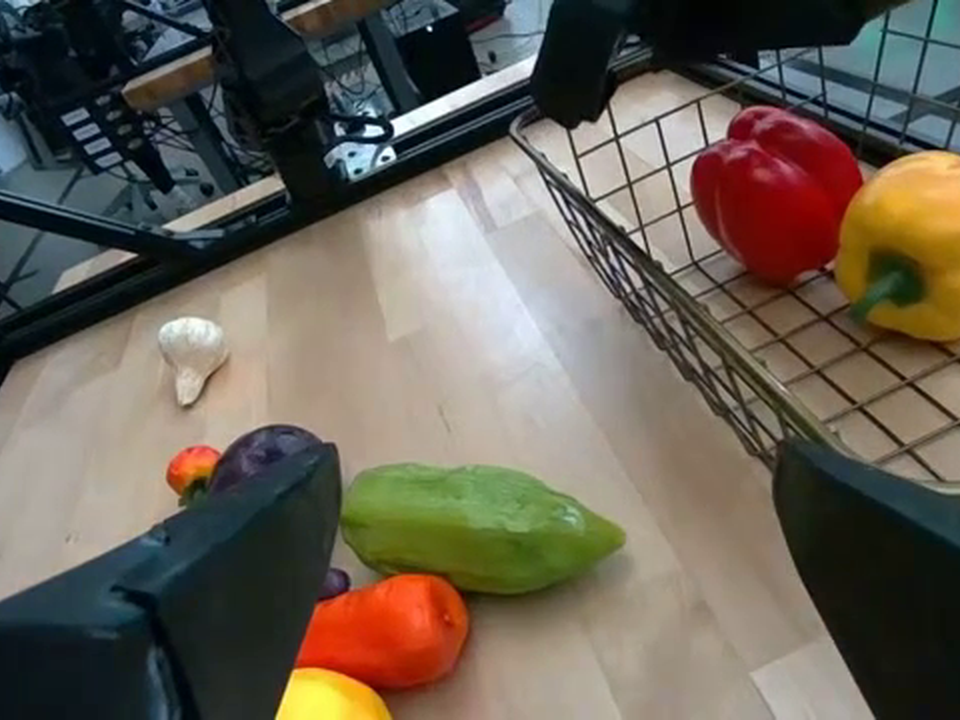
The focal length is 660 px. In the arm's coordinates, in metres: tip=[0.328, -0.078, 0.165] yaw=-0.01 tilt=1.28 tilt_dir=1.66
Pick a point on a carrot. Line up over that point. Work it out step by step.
Carrot: pixel (383, 625)
Where the gripper would land: below the image
Offset right in the image ≈ -0.101 m
Offset up in the image ≈ 0.061 m
Image right, in the arm's axes = (cos(yaw), sin(yaw)) = (cos(-0.01), sin(-0.01)) = (1.000, -0.010)
Image up, in the arm's axes = (-sin(yaw), cos(yaw)) = (0.010, 1.000)
Move = offset right * image right + offset up * image up = -0.101 * (1.000, -0.010) + 0.061 * (0.010, 1.000) = (-0.100, 0.062) m
Target = tip + move = (0.328, -0.078) + (-0.100, 0.062) = (0.228, -0.016) m
Length of the move = sqrt((-0.100)^2 + 0.062^2) = 0.118 m
Lined up before the move (within 0.02 m)? 0.118 >= 0.02, so no
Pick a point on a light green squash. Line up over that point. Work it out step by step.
Light green squash: pixel (475, 529)
Where the gripper would land: below the image
Offset right in the image ≈ -0.061 m
Offset up in the image ≈ 0.091 m
Image right, in the arm's axes = (cos(yaw), sin(yaw)) = (cos(-0.01), sin(-0.01)) = (1.000, -0.010)
Image up, in the arm's axes = (-sin(yaw), cos(yaw)) = (0.010, 1.000)
Move = offset right * image right + offset up * image up = -0.061 * (1.000, -0.010) + 0.091 * (0.010, 1.000) = (-0.060, 0.092) m
Target = tip + move = (0.328, -0.078) + (-0.060, 0.092) = (0.268, 0.014) m
Length of the move = sqrt((-0.060)^2 + 0.092^2) = 0.110 m
Lined up before the move (within 0.02 m)? 0.110 >= 0.02, so no
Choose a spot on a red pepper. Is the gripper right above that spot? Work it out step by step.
Red pepper: pixel (777, 185)
Where the gripper would land: below the image
Offset right in the image ≈ 0.110 m
Offset up in the image ≈ 0.247 m
Image right, in the arm's axes = (cos(yaw), sin(yaw)) = (cos(-0.01), sin(-0.01)) = (1.000, -0.010)
Image up, in the arm's axes = (-sin(yaw), cos(yaw)) = (0.010, 1.000)
Move = offset right * image right + offset up * image up = 0.110 * (1.000, -0.010) + 0.247 * (0.010, 1.000) = (0.112, 0.246) m
Target = tip + move = (0.328, -0.078) + (0.112, 0.246) = (0.440, 0.168) m
Length of the move = sqrt(0.112^2 + 0.246^2) = 0.270 m
Lined up (within 0.02 m)? 0.270 >= 0.02, so no
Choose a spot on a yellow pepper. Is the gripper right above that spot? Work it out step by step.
Yellow pepper: pixel (939, 239)
Where the gripper would land: below the image
Offset right in the image ≈ 0.151 m
Offset up in the image ≈ 0.172 m
Image right, in the arm's axes = (cos(yaw), sin(yaw)) = (cos(-0.01), sin(-0.01)) = (1.000, -0.010)
Image up, in the arm's axes = (-sin(yaw), cos(yaw)) = (0.010, 1.000)
Move = offset right * image right + offset up * image up = 0.151 * (1.000, -0.010) + 0.172 * (0.010, 1.000) = (0.153, 0.170) m
Target = tip + move = (0.328, -0.078) + (0.153, 0.170) = (0.481, 0.092) m
Length of the move = sqrt(0.153^2 + 0.170^2) = 0.229 m
Lined up (within 0.02 m)? 0.229 >= 0.02, so no
